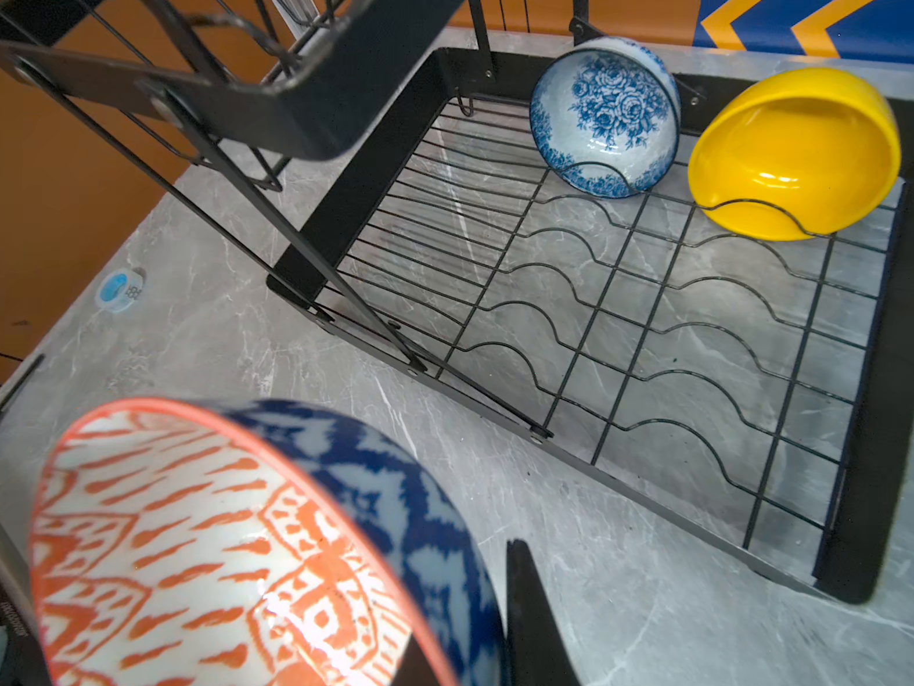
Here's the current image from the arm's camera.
> After a quarter turn to the right, which edge would the blue-white floral bowl located at (605, 103) be closer to, the top or bottom?
bottom
> After the wrist spins the camera 360 degrees about its viewing axis, where does the yellow bowl located at (802, 146) appear, left or right?
right
